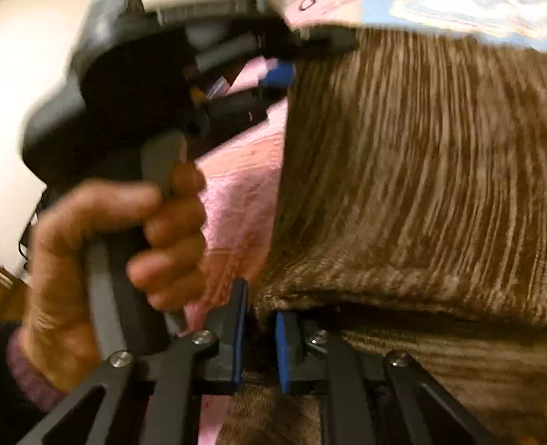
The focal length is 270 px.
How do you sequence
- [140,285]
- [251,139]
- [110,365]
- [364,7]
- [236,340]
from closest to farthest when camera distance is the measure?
[110,365], [236,340], [140,285], [251,139], [364,7]

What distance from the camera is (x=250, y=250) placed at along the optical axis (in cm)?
16.7

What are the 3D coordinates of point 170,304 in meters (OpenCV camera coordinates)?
(-0.044, 0.035, 0.104)

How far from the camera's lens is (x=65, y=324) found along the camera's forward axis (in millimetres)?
87

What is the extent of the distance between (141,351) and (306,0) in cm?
105.7

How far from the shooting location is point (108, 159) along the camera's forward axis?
99 mm

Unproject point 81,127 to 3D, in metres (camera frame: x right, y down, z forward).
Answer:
(-0.077, -0.039, 0.082)

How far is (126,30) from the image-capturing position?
0.067 metres

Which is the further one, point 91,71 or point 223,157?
point 223,157

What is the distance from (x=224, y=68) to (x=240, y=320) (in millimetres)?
110

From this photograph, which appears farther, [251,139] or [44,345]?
[251,139]

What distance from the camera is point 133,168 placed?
0.339 feet

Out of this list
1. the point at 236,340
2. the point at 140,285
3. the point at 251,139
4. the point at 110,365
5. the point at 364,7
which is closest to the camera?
the point at 110,365

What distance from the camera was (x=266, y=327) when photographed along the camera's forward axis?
9.9 cm

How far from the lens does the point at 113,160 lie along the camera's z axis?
0.100 m

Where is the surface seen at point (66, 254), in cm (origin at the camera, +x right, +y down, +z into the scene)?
(-8.6, 1.4, 8.6)

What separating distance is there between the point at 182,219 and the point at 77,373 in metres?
0.094

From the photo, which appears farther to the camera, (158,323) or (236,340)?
(158,323)

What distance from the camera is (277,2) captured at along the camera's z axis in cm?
149.9

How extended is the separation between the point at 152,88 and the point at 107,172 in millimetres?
41

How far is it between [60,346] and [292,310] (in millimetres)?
110

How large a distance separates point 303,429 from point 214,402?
62 mm

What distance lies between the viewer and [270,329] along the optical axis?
0.326 feet
